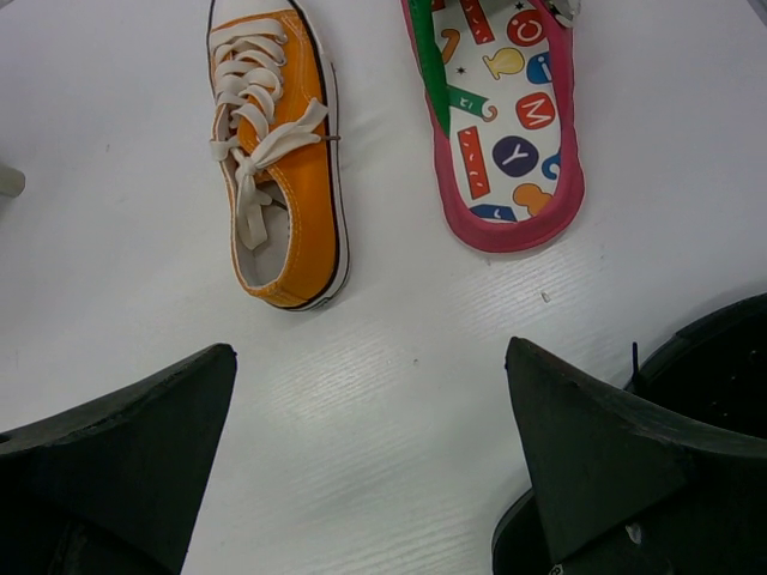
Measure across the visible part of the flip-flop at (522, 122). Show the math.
Actual size ≈ 8.0 cm
Edge pixels: (434, 127), (572, 120)
Size in the image = √((572 - 434)² + (127 - 120)²) = 138 px
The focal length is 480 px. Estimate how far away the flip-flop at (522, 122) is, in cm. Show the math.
Depth = focal length · actual size / size in the image = 480 · 8.0 / 138 = 27.8 cm
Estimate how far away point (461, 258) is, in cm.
31.0
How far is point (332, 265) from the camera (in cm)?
29.7
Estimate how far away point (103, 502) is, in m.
0.080
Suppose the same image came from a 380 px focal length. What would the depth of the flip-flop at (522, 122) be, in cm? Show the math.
Depth = focal length · actual size / size in the image = 380 · 8.0 / 138 = 22.0 cm
